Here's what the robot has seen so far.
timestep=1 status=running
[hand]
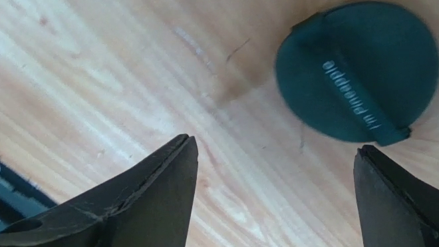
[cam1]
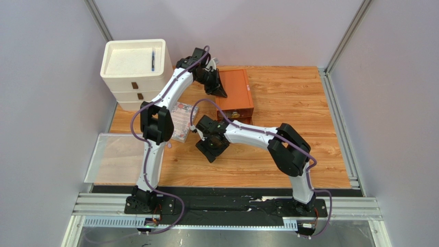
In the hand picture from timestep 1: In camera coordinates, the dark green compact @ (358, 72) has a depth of 0.127 metres.
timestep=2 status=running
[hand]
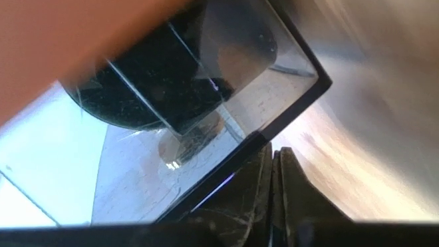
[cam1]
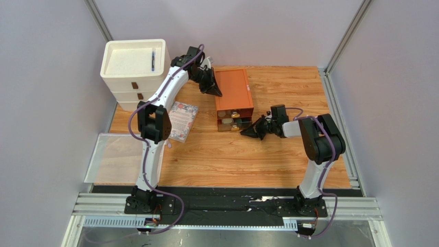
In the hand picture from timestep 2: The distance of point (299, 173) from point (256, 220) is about 0.032 metres.
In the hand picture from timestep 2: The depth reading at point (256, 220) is 0.081 metres.
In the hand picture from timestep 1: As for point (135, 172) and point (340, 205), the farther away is point (340, 205).
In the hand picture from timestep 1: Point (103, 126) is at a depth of 0.182 metres.
